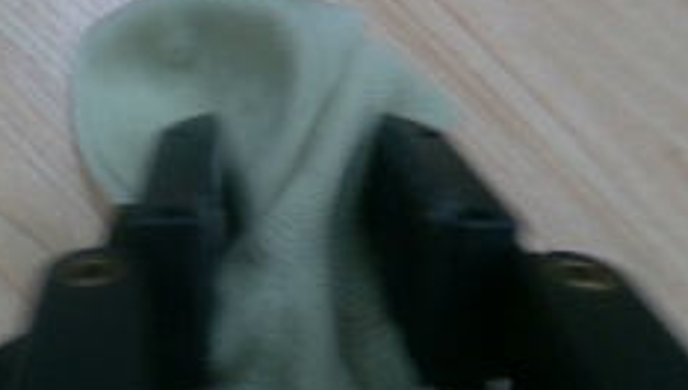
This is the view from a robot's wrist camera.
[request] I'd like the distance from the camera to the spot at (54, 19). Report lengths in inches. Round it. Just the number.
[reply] 4
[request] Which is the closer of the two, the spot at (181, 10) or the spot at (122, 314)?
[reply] spot at (122, 314)
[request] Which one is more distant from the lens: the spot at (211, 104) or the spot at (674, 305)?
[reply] spot at (674, 305)
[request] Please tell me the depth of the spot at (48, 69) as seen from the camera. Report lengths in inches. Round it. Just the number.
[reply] 4
